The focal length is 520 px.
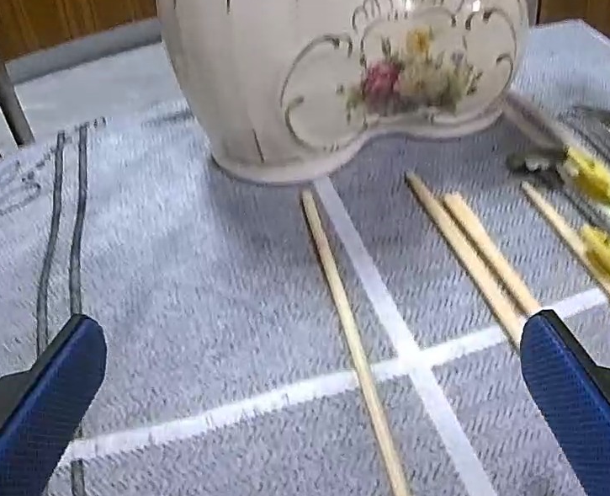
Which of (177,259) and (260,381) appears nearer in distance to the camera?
(260,381)

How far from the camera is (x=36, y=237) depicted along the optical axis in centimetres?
22.6

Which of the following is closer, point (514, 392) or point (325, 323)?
point (514, 392)

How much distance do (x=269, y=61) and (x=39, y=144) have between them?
6.88 inches

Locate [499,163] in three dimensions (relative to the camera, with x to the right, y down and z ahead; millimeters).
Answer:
(92, -38, 231)

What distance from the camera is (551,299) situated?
177mm

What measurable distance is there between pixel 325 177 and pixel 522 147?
0.100 metres

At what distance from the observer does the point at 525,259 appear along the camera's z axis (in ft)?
0.628

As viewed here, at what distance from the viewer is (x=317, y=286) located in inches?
7.65

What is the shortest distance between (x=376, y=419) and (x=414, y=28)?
0.496ft

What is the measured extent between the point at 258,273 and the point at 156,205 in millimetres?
67

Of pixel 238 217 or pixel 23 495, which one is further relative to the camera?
pixel 238 217

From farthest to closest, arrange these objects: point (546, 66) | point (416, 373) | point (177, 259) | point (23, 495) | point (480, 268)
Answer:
point (546, 66), point (177, 259), point (480, 268), point (416, 373), point (23, 495)

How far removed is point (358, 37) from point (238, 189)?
90 millimetres

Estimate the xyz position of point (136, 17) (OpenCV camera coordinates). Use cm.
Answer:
(-54.5, -72.4, 148.2)

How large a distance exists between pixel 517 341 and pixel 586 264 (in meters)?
0.049

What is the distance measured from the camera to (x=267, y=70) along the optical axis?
0.183m

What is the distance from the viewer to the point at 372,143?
0.823 feet

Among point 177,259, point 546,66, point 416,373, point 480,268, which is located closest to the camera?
point 416,373

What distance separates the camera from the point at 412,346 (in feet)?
0.566

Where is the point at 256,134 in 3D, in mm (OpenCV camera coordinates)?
(-20, -47, 210)

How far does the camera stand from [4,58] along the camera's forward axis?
1.426 m

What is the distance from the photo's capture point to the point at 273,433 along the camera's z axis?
155 mm
